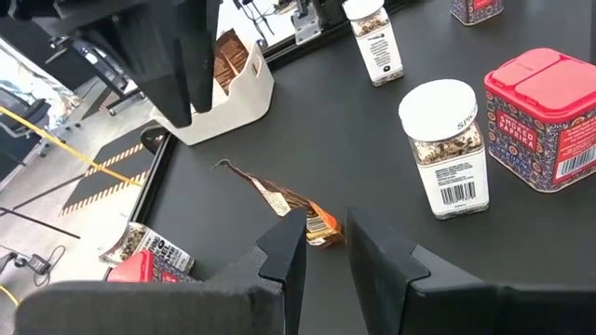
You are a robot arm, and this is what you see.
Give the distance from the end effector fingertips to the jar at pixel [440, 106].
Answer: 4.8 inches
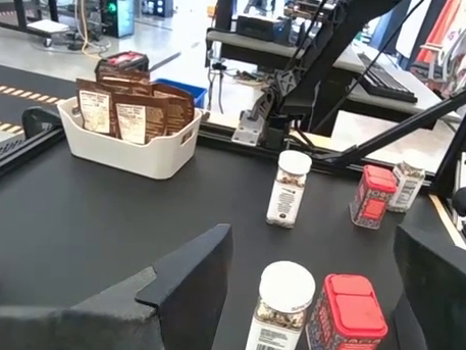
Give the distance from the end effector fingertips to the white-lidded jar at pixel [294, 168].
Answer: 13.5 inches
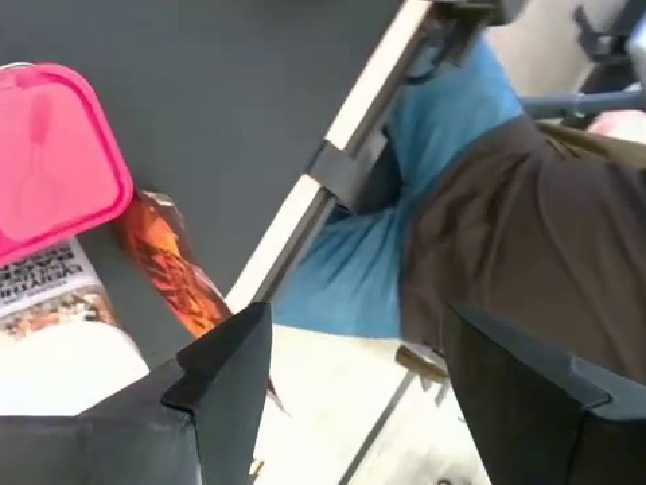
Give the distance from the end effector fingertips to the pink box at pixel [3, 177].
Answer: 4.0 inches
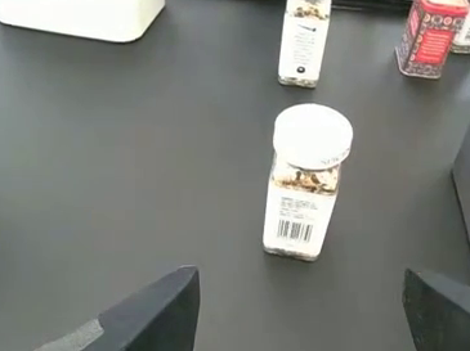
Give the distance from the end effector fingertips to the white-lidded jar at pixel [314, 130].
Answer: 5.9 inches
